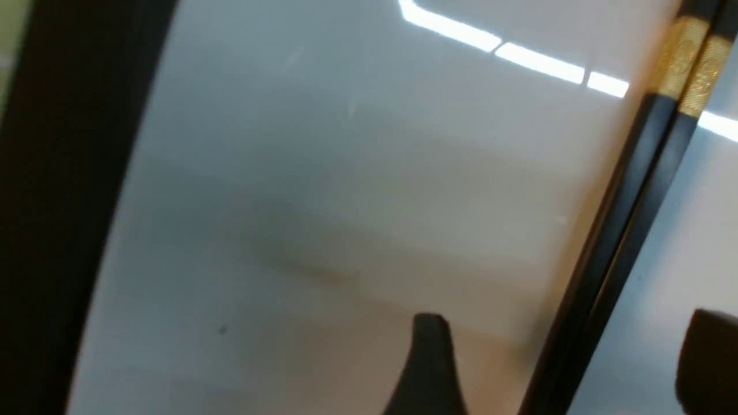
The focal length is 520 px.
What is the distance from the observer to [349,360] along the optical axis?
0.155 m

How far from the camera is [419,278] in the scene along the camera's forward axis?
0.490 feet

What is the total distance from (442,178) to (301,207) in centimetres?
4.0

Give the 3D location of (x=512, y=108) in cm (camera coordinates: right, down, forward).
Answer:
(3.6, -2.9, 14.0)

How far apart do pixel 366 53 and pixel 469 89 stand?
29 mm

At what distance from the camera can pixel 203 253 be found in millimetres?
150

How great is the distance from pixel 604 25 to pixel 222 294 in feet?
0.417

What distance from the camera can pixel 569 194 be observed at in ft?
0.474

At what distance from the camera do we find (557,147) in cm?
14.2

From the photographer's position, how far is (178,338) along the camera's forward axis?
0.155 meters

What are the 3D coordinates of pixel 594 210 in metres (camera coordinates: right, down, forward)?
(0.060, -0.002, 0.145)

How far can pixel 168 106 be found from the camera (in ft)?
0.465

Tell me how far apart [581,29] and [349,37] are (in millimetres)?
60

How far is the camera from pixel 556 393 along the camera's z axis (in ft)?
0.497

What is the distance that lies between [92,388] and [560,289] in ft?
0.467

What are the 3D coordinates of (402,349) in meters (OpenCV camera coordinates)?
(0.007, 0.039, 0.154)

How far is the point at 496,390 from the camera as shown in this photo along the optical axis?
6.18 inches
